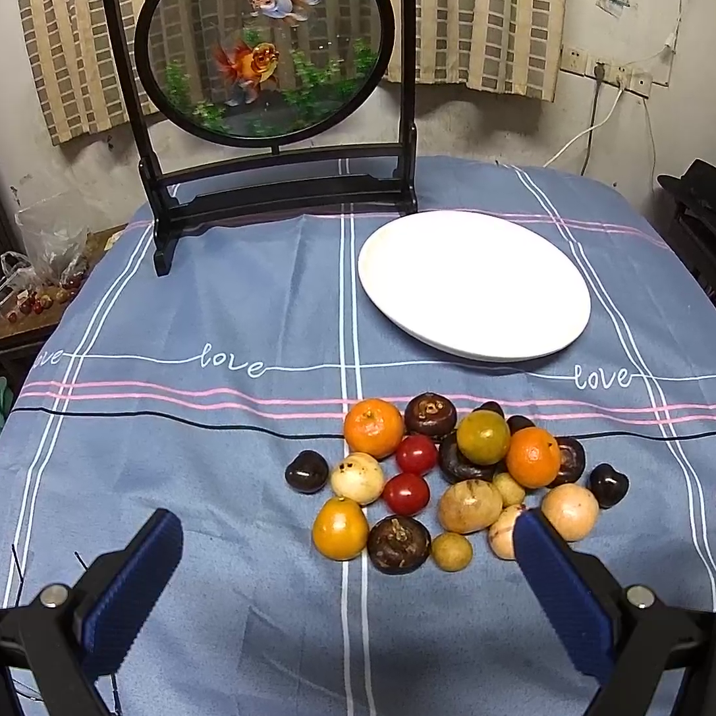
(1) If someone looks at a mirrored copy of this photo, which side, right or left, should they search for the black stand at (176, 219)?
Solution: Right.
(2) Taking x to grow rightward, would the offset dx = x_centre - x_object for the white plate at (472, 284) be negative or positive?
Solution: Negative.
